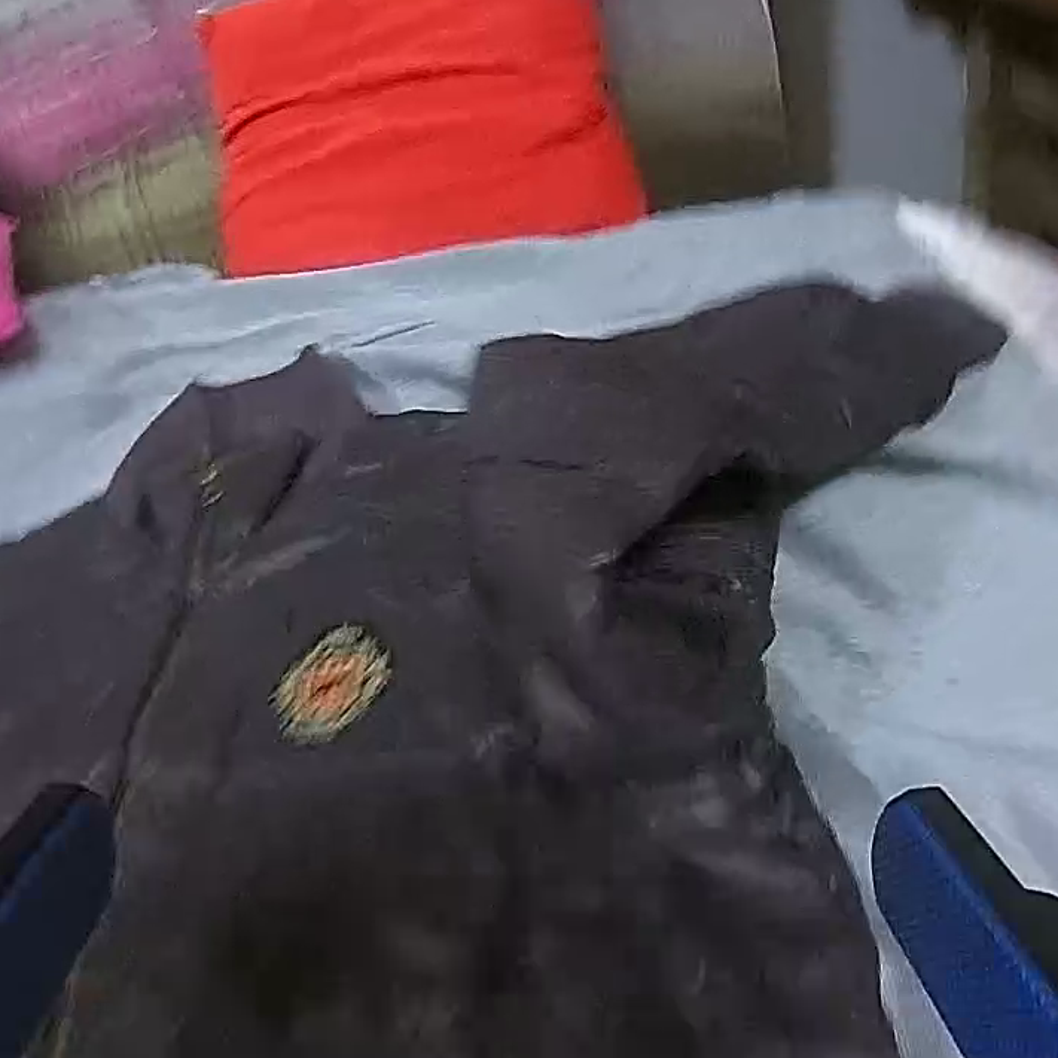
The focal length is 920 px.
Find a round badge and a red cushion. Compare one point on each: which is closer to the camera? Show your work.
Round badge: pixel (331, 688), depth ≈ 35.0 cm
Red cushion: pixel (427, 97), depth ≈ 78.0 cm
Depths: 35.0 < 78.0
Closer to the camera: round badge
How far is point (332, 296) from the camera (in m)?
0.676
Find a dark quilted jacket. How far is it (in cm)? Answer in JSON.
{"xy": [472, 811], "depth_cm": 28.7}
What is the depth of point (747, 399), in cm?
34.0
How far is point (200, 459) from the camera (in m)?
0.507
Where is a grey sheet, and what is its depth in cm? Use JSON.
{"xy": [1037, 603], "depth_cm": 30.3}
